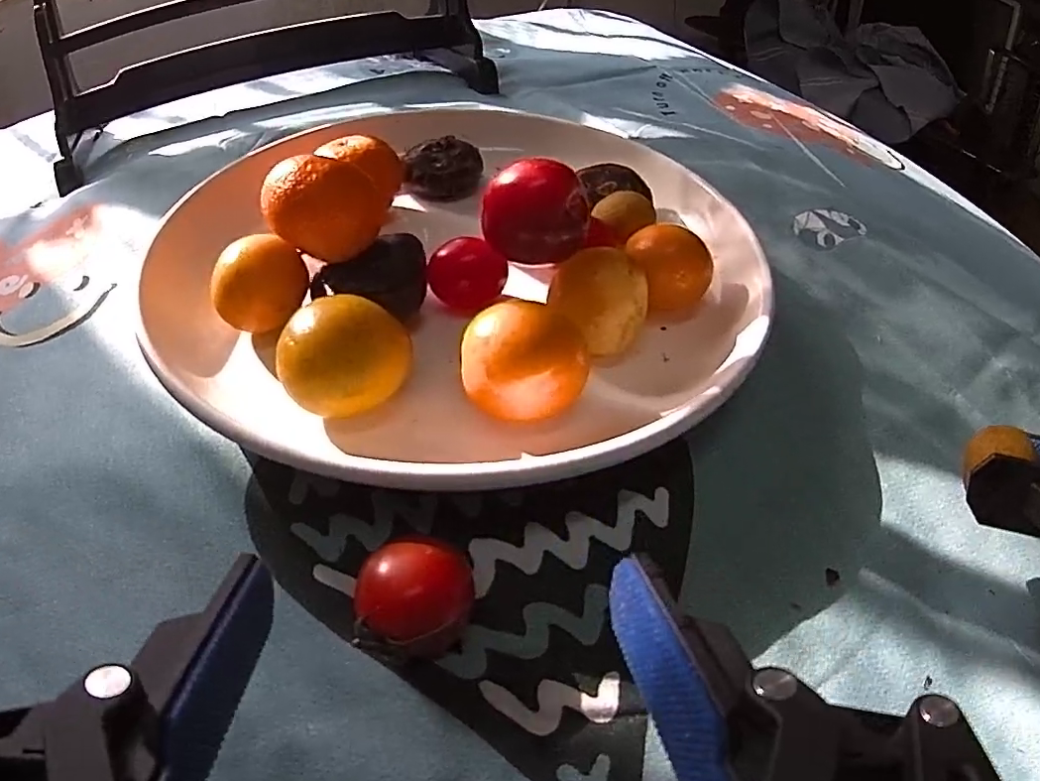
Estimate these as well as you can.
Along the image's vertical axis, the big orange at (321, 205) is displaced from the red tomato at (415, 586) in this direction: up.
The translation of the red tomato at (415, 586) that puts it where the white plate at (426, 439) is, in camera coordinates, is 0.2 centimetres right, 3.2 centimetres up and 5.1 centimetres forward.
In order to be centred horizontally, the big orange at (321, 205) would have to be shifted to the right.
